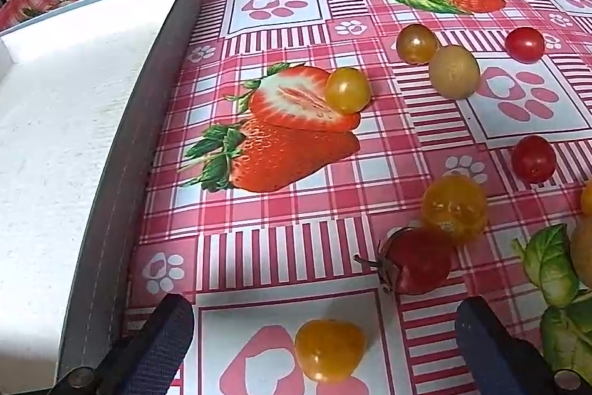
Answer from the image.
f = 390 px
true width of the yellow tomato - 2.1cm.
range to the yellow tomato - 10.6cm.
